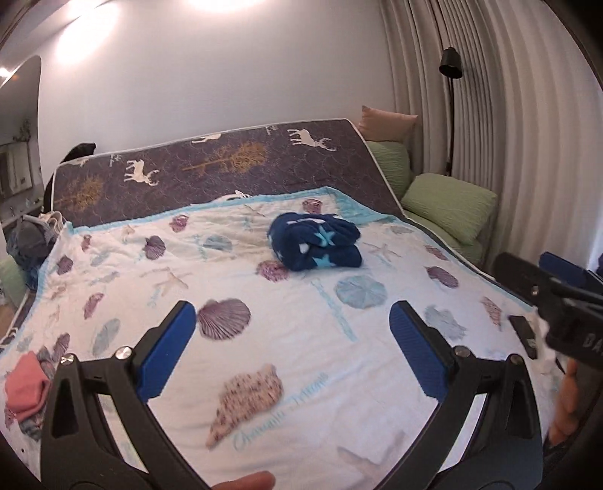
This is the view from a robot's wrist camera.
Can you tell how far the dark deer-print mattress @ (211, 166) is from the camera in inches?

Roughly 41.4 in from the viewpoint.

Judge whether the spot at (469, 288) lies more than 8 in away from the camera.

yes

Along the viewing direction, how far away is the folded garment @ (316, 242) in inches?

Looks like 20.0 in.

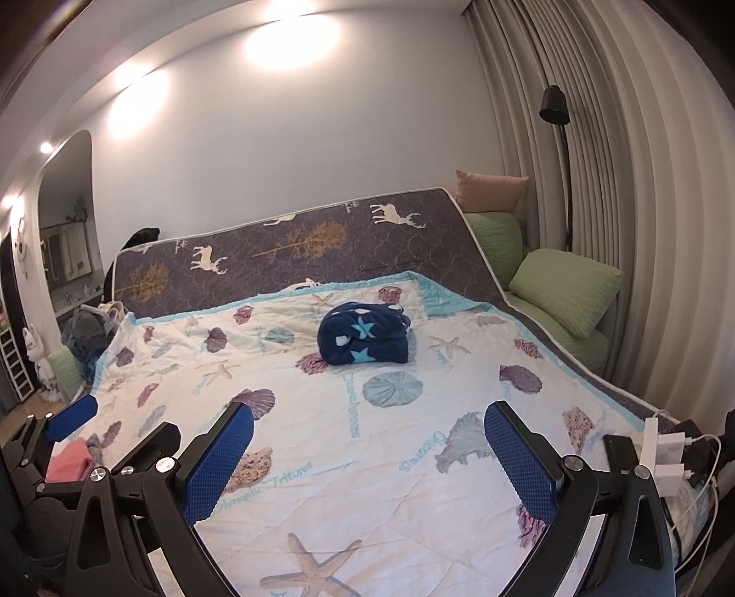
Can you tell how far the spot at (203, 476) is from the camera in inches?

Roughly 2.6 in from the viewpoint.

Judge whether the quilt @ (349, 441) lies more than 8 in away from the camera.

yes

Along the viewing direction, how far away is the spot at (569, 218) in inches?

Looks like 38.2 in.

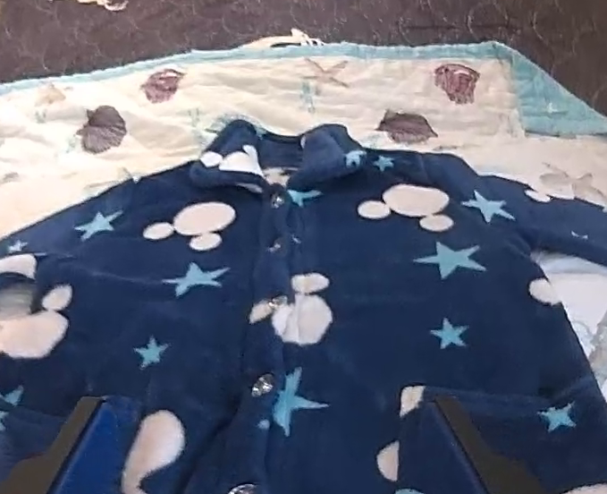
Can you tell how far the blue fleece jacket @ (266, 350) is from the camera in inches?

Roughly 13.2 in from the viewpoint.

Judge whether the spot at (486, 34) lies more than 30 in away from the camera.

yes

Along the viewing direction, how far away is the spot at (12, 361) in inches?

Looks like 13.5 in.

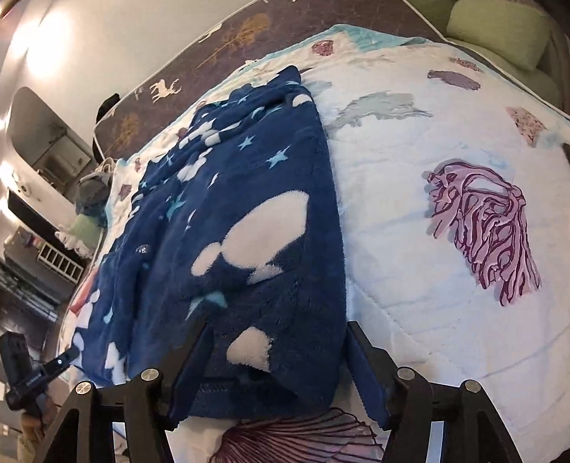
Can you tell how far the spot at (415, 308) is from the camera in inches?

Roughly 3.8 in from the viewpoint.

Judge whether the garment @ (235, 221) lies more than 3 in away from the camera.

yes

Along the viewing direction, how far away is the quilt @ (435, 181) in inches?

Looks like 5.3 in.

